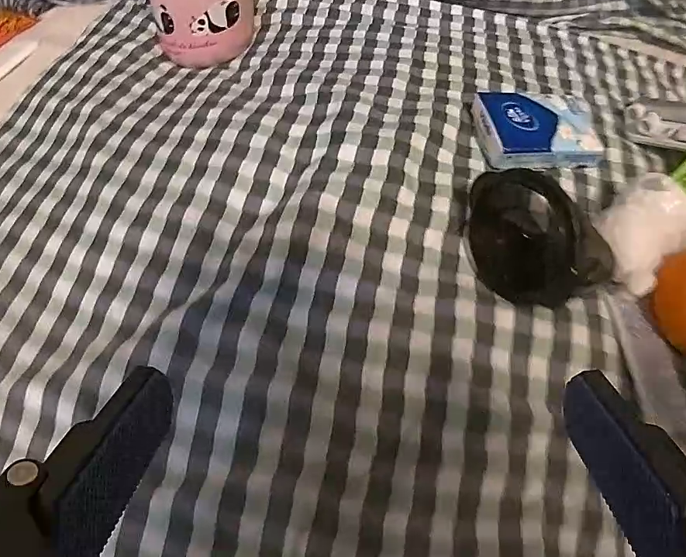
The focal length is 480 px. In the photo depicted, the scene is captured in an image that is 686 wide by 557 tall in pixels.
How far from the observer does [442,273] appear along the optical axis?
0.227 metres

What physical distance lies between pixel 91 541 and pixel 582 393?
105mm

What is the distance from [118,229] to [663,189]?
0.951 feet

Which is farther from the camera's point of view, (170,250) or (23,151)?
(23,151)

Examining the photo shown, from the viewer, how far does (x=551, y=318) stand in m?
0.212

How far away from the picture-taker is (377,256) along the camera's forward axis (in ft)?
0.755

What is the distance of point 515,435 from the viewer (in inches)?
7.36

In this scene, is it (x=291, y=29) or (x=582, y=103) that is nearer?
(x=582, y=103)

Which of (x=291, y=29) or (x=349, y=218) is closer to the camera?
(x=349, y=218)

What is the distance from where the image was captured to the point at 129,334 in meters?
0.210

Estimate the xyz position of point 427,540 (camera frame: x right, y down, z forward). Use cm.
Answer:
(3.2, 10.4, 16.6)

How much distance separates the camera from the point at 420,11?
35.3cm

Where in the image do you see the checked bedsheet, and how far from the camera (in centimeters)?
[246, 249], 23.2 centimeters

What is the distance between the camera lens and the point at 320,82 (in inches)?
12.03

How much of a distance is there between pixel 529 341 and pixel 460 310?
3.5cm

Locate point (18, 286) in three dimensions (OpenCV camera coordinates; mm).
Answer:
(-174, 8, 214)

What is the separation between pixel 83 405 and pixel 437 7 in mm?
384

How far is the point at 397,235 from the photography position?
236mm
